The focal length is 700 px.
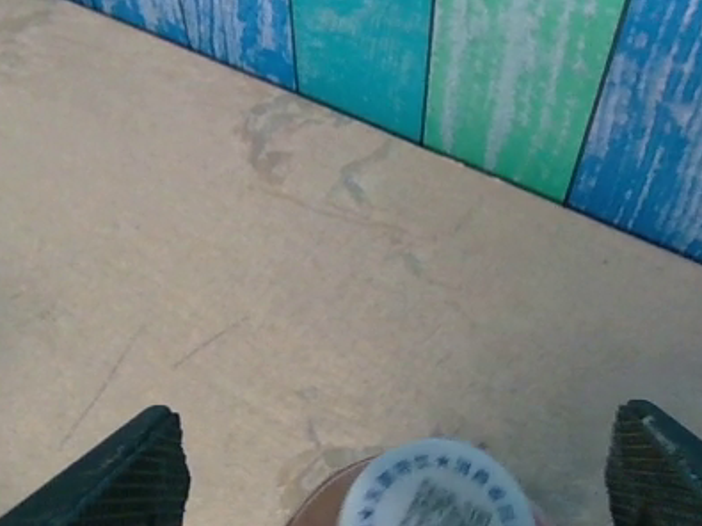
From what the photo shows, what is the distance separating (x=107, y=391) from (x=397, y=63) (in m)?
0.230

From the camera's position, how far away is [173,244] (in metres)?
0.370

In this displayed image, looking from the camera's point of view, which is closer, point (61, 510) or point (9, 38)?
point (61, 510)

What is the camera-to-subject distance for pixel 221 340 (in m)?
0.336

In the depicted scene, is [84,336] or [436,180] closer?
[84,336]

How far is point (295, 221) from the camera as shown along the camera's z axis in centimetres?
37.5

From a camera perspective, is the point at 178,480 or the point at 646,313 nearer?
the point at 178,480

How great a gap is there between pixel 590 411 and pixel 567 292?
0.062 metres

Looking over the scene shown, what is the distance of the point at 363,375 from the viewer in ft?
1.055

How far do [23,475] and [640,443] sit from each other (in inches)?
11.27

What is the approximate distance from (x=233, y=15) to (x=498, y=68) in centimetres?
18.6

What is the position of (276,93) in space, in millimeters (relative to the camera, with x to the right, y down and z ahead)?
(-47, -107, 434)

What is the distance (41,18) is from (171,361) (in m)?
0.306

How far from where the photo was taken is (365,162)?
397mm

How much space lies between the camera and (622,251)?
352 millimetres

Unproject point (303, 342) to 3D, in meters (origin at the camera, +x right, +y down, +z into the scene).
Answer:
(-0.022, 0.036, 0.333)

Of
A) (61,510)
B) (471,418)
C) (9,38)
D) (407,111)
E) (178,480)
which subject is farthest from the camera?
(9,38)

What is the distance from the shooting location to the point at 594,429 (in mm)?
301

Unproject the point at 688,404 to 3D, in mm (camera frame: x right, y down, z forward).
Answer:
(149, 62, 304)

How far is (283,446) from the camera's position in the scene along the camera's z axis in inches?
12.00

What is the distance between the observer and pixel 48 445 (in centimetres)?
31.1

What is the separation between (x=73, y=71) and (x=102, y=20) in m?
0.056

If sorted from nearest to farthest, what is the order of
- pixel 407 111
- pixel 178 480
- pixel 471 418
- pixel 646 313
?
pixel 178 480 < pixel 471 418 < pixel 646 313 < pixel 407 111
